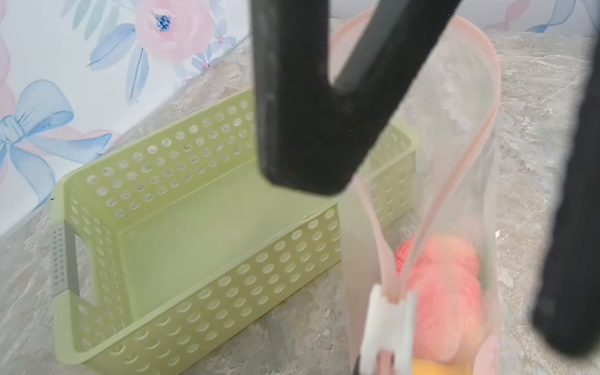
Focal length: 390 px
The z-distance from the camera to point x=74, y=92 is 22.9 inches.
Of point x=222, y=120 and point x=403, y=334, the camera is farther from point x=222, y=120.
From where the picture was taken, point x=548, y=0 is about 20.3 inches away.
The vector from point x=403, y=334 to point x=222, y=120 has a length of 15.6 inches.
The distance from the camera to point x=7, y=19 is 20.1 inches.
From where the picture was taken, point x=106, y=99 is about 24.2 inches away.
